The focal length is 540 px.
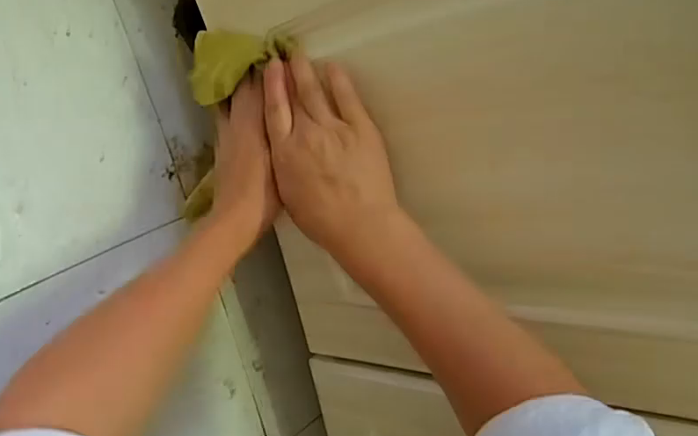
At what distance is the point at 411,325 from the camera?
29.9 centimetres

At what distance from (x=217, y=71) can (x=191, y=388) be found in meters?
0.309

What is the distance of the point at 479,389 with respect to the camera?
10.61 inches

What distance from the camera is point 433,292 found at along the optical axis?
301 millimetres

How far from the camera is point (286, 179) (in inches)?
14.51

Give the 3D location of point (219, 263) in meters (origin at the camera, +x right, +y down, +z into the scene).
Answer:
(-0.086, 0.030, 0.350)

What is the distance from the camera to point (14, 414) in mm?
222

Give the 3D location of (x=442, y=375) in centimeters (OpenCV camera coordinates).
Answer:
(5.4, 8.2, 28.5)

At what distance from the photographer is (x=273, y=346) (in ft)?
1.970

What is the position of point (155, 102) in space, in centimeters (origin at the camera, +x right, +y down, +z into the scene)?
(-18.7, -12.2, 51.5)

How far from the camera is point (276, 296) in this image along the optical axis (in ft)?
1.959

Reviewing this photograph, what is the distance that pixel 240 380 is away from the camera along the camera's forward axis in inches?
22.38

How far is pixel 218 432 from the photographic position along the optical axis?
0.532 m
